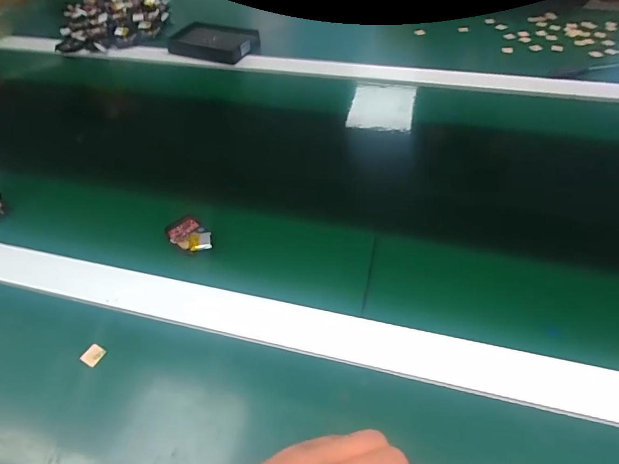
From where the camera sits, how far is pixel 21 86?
886 mm

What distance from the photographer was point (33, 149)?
1.016 metres

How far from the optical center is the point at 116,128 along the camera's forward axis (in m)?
1.222

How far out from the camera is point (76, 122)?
1.101 metres

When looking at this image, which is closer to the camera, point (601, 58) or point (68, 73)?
point (601, 58)

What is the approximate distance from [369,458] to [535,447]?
47.4cm

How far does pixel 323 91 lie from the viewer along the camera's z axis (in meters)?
1.012

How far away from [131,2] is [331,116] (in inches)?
20.08

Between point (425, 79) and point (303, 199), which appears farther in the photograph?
point (303, 199)

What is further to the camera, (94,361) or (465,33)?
(465,33)

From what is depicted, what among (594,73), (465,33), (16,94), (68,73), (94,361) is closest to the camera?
(94,361)

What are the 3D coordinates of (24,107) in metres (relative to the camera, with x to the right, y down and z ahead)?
(-0.671, -0.294, 0.935)

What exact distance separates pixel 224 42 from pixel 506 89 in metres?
0.455

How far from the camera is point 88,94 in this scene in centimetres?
108.3

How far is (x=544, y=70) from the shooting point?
23.89 inches

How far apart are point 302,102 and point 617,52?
0.635 meters

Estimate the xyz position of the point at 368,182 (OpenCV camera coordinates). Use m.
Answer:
(0.158, -0.135, 1.074)

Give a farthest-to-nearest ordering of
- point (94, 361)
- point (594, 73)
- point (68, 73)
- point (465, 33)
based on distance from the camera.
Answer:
point (68, 73), point (465, 33), point (594, 73), point (94, 361)

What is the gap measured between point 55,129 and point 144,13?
0.487 m

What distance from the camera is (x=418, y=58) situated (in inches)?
29.20

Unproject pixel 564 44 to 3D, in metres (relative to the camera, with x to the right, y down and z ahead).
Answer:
(0.425, -0.313, 0.663)

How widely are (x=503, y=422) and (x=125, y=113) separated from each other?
4.061ft

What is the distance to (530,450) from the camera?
55.1cm
